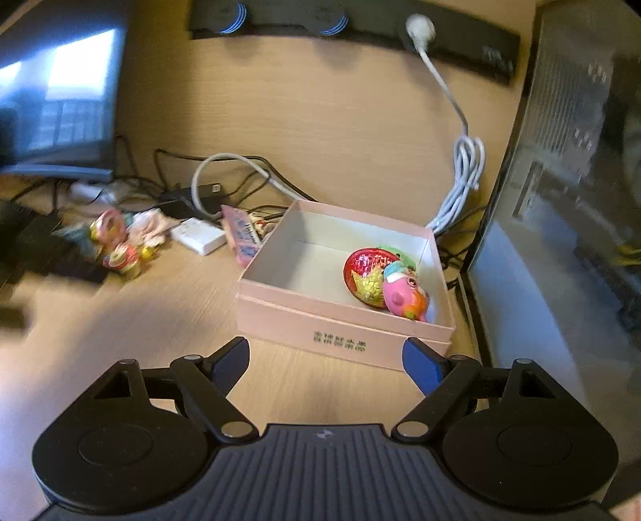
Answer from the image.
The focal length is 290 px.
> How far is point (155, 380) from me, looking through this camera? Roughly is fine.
Around 8 cm.
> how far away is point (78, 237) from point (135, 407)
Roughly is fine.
That's roughly 40 cm.
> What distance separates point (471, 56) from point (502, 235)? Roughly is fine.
It comes to 24 cm.
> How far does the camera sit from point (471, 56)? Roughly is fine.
Close to 29 cm.
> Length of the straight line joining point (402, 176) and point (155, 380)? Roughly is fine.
Approximately 41 cm.
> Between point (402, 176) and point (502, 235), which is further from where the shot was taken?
Point (402, 176) is the farther one.
